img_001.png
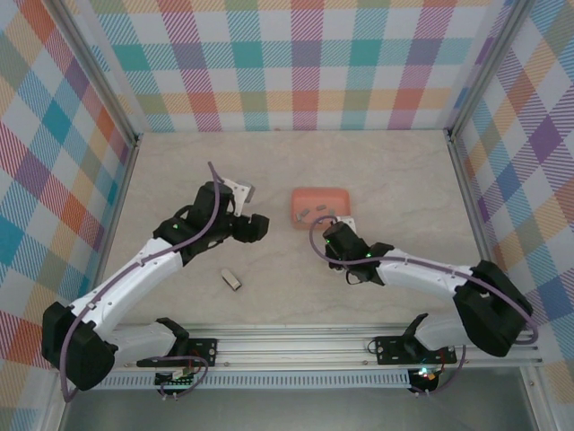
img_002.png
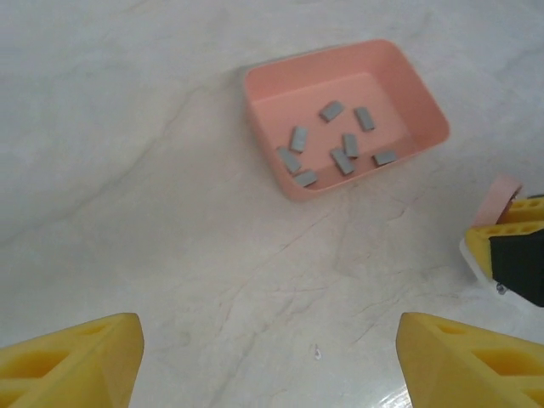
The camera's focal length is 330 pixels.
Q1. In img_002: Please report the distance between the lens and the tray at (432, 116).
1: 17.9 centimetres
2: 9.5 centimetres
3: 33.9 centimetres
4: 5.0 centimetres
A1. 3: 33.9 centimetres

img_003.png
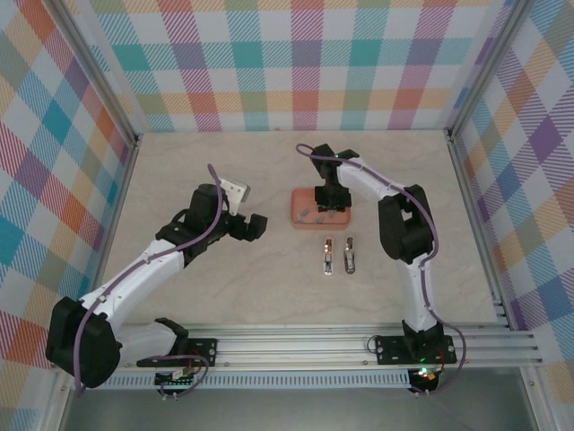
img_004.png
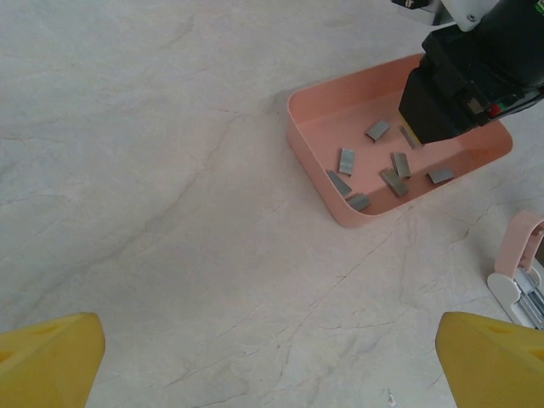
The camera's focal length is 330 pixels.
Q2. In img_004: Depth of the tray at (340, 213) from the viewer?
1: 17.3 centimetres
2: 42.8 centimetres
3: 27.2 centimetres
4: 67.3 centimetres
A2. 3: 27.2 centimetres

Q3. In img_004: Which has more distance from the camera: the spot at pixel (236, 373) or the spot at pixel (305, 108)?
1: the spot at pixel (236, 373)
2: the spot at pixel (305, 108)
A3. 2: the spot at pixel (305, 108)

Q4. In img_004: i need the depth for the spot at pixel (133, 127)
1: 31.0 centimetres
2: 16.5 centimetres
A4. 1: 31.0 centimetres

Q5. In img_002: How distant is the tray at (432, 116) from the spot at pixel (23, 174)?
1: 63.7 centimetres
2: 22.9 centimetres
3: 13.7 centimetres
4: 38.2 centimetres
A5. 4: 38.2 centimetres

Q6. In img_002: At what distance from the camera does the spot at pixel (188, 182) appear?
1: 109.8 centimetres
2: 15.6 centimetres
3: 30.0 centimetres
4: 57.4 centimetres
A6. 3: 30.0 centimetres

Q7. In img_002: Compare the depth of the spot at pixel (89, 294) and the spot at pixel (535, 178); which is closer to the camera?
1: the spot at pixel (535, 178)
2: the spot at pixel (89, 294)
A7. 2: the spot at pixel (89, 294)

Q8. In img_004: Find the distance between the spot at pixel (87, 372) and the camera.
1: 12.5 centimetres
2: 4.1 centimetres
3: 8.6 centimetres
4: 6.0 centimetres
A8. 3: 8.6 centimetres

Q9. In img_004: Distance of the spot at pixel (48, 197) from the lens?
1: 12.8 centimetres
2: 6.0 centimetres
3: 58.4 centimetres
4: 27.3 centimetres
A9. 4: 27.3 centimetres

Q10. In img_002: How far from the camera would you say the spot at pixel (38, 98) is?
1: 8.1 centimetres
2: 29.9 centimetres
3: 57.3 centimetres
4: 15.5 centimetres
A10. 2: 29.9 centimetres

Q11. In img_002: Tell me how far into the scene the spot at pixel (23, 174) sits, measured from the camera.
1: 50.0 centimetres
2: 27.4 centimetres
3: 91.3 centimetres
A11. 2: 27.4 centimetres

